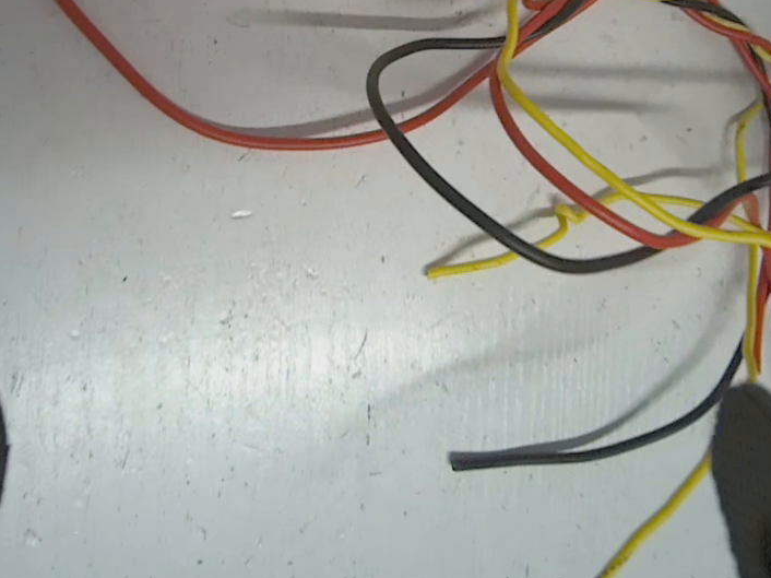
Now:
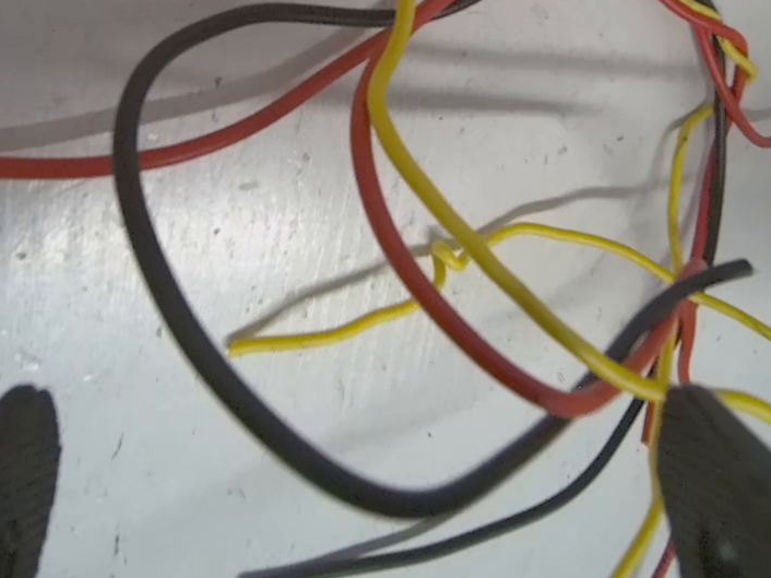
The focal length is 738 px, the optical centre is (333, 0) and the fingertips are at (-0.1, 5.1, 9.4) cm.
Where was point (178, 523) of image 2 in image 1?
[407, 403]
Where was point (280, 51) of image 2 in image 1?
[437, 74]
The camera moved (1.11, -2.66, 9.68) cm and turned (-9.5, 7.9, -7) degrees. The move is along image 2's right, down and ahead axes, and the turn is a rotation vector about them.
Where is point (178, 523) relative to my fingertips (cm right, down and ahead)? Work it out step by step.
Match in image 1: (407, 403)
Lens distortion: small
Without the rotation = (407, 403) rotated by (9.5, -7.9, 7) degrees = (264, 256)
Disparity in y = 256 - 523 = -267 px
Pixels from centre = 256 - 0 = 256 px
Depth = (focal length * move down - pixels from centre * move ahead) / disparity = (738 * (-2.66) - 256 * 9.68) / (-267) = (-1963.08 - 2478.08) / (-267) = -4441.16 / (-267) = 16.6 cm
Right of the camera ≈ -3.6 cm
Down from the camera ≈ 11.0 cm
Offset = (right, down, depth) - fingertips = (-3.6, 11.0, 16.6) - (-0.1, 5.1, 9.4) = (-3.5, 5.9, 7.2) cm
If I closed now, would that point be between the fingertips? no
